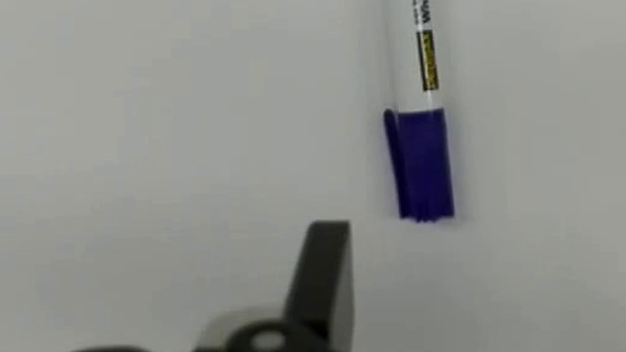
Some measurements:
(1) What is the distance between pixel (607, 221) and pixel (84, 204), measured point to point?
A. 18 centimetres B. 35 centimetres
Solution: A
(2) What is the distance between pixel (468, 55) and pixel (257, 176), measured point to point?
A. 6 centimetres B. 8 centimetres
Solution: B
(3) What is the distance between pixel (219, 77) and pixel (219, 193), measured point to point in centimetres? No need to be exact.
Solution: 4 centimetres
